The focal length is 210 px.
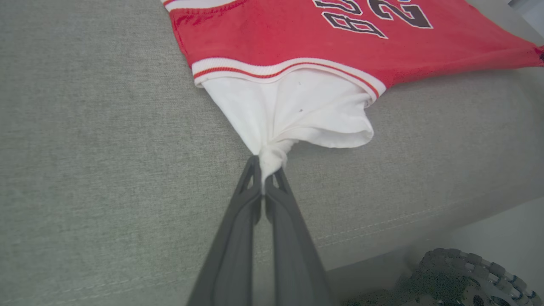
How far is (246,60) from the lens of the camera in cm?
17.6

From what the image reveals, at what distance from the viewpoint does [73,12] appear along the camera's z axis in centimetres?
16.7

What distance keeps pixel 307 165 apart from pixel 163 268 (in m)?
0.116

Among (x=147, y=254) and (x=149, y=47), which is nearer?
(x=147, y=254)

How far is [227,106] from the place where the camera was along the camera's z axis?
150 millimetres

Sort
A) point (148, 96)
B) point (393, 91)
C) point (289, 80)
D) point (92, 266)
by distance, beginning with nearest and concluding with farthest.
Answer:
point (92, 266) < point (148, 96) < point (289, 80) < point (393, 91)

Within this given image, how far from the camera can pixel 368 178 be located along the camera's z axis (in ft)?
0.557

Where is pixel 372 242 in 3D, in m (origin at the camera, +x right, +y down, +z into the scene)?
(0.080, 0.077, 0.163)

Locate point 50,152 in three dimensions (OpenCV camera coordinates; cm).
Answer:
(-14.3, 0.4, 12.7)

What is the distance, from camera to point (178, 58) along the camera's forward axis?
16.7 centimetres

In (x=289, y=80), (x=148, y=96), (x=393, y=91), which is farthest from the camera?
(x=393, y=91)

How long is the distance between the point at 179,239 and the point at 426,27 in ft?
1.140

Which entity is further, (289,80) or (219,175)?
(289,80)

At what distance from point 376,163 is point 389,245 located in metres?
0.067

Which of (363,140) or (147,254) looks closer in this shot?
(147,254)

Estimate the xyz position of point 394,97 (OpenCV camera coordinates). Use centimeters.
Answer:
(11.9, -4.7, 20.0)

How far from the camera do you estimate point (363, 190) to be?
16.6 cm

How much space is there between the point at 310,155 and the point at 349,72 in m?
0.088

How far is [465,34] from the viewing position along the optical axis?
26.1 centimetres

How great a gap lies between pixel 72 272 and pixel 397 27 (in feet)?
1.185

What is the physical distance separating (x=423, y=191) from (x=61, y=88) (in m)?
0.297

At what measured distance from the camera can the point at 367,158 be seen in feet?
0.572

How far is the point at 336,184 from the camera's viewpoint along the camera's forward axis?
16.2 centimetres
